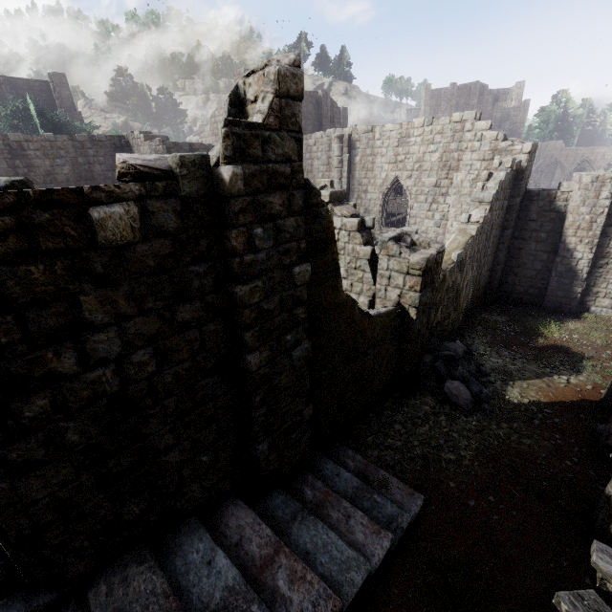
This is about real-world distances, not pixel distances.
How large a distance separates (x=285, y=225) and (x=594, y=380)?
12.0 meters

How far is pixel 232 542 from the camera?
4.77 meters

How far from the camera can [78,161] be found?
17938 mm

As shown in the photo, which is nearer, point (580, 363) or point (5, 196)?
point (5, 196)

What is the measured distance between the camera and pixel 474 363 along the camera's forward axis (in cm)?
1090

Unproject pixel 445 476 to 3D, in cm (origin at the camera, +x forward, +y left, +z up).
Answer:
(697, -317, -389)

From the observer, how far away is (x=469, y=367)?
10.5 m

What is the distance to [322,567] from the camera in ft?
15.1

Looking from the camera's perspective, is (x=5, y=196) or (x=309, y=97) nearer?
(x=5, y=196)

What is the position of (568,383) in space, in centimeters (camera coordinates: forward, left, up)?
(1002, -859, -255)

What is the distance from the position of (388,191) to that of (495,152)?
18.9 feet

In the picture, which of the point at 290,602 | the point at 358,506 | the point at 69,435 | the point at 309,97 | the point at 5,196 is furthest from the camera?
the point at 309,97

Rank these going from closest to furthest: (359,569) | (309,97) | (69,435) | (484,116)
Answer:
(69,435), (359,569), (309,97), (484,116)

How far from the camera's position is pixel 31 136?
16.3 meters

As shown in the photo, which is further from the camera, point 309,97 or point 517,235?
point 309,97

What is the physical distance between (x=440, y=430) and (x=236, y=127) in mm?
8421

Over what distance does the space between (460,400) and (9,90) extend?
53.8m

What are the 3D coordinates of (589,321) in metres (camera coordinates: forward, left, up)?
(14.04, -13.01, -0.72)

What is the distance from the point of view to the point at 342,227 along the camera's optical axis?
9.82m

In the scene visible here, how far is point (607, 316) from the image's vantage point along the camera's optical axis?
14.8 m

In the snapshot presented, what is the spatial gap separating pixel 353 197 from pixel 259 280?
17822 mm

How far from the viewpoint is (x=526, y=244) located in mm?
15422

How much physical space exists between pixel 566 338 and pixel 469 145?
32.3 ft
